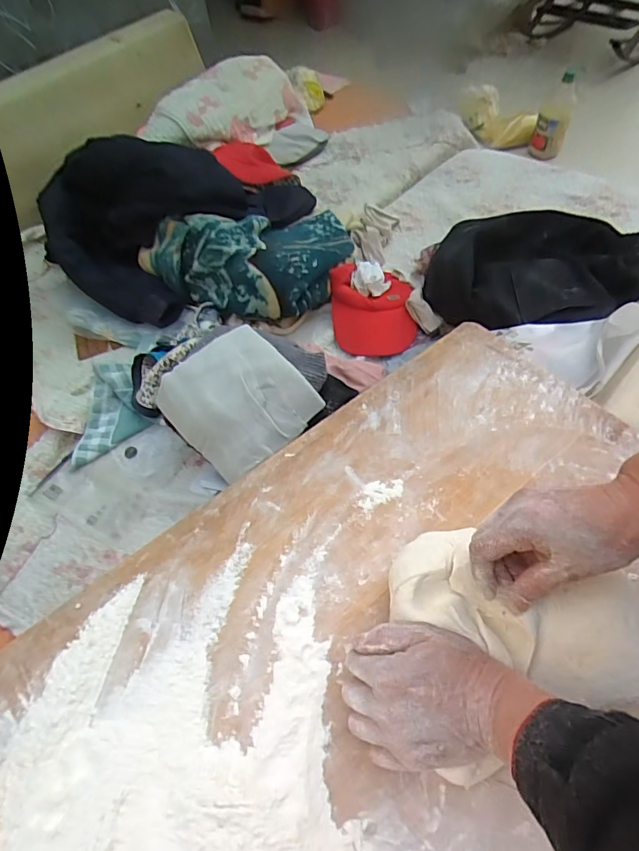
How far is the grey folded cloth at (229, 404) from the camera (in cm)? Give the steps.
Opposite edges: (186, 443), (287, 359)
True span ≈ 20.9 cm
Span in pixels = √((287 − 186)² + (443 − 359)²) = 131 px
Focal length ≈ 470 px
Depth = focal length × true span ÷ span in pixels = 470 × 20.9 ÷ 131 = 75.0 cm
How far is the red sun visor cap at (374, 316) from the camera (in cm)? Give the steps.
Opposite edges: (354, 263), (354, 356)
True span ≈ 20.0 cm
Span in pixels = 356 − 263 = 93 px
Depth = focal length × true span ÷ span in pixels = 470 × 20.0 ÷ 93 = 101.1 cm
